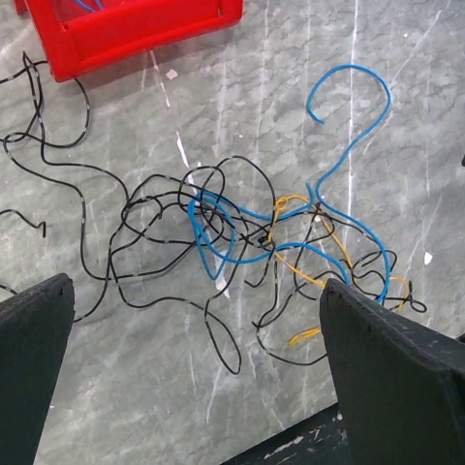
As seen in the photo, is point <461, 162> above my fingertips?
Yes.
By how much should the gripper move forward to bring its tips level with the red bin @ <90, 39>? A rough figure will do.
Around 14 cm.
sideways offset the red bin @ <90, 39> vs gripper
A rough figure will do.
Left 6 cm.
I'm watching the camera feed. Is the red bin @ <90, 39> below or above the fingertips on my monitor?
Above.
